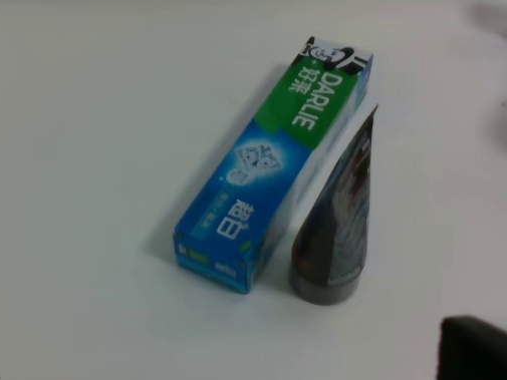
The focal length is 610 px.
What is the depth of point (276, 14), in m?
0.642
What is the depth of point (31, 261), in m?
0.444
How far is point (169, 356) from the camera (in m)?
0.396
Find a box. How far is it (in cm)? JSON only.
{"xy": [233, 224], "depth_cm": 40.8}
